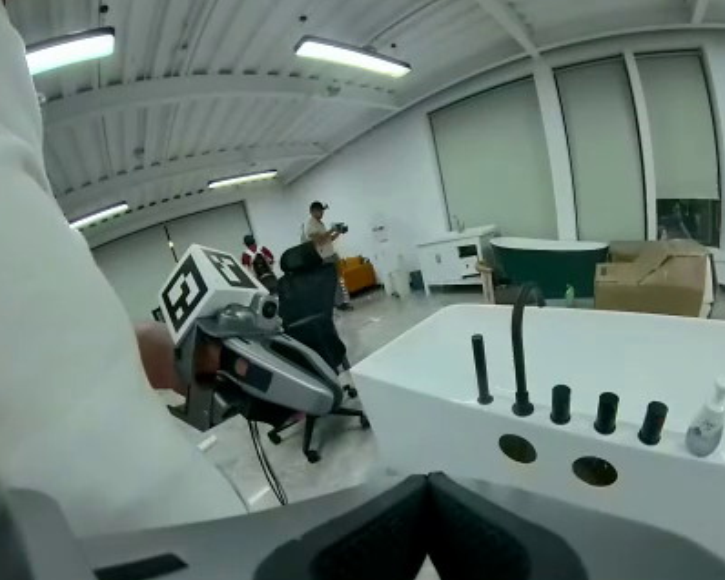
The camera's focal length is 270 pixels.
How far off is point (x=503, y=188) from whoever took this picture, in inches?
Its depth is about 119.9 inches.
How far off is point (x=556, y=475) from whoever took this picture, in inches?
Its depth is about 17.6 inches.
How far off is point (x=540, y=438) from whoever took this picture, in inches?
Its depth is about 18.3 inches.
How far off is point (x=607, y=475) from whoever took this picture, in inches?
Its depth is about 13.6 inches.
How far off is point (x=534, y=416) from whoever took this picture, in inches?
Its depth is about 18.9 inches.
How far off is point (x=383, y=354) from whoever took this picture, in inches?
Its depth is about 41.5 inches.
